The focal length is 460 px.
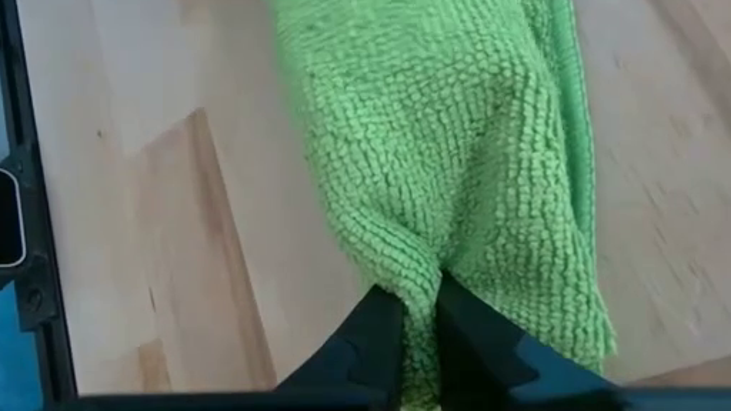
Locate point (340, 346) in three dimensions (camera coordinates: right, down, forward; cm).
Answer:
(-0.4, 2.1, 7.0)

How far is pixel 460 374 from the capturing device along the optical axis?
0.257 ft

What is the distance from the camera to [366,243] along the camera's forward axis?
0.10 meters

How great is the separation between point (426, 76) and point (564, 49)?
0.118 feet

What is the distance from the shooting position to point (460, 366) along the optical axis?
0.08 metres

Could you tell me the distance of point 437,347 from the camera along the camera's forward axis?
9.3 cm

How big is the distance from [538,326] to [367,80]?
0.209 feet

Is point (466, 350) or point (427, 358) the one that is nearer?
point (466, 350)

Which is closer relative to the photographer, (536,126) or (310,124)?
(536,126)

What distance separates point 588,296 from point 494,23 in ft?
0.19

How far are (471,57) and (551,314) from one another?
0.05 meters

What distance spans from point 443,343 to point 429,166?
3.6cm

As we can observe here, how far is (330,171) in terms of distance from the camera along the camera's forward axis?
4.19 inches

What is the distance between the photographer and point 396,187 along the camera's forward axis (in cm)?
10.0

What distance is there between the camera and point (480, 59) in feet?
0.31

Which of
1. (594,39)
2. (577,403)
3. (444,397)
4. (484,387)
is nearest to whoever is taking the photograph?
(577,403)

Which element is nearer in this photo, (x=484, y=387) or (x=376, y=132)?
(x=484, y=387)

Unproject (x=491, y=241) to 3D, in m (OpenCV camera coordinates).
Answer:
(0.025, 0.007, 0.091)

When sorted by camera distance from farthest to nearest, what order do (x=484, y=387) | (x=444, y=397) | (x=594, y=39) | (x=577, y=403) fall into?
(x=594, y=39) > (x=444, y=397) > (x=484, y=387) > (x=577, y=403)

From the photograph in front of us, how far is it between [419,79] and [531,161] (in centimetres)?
3.0

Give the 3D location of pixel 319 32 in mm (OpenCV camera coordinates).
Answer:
(-11, -42, 112)

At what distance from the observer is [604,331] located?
0.09 m

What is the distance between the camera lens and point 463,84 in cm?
9.5
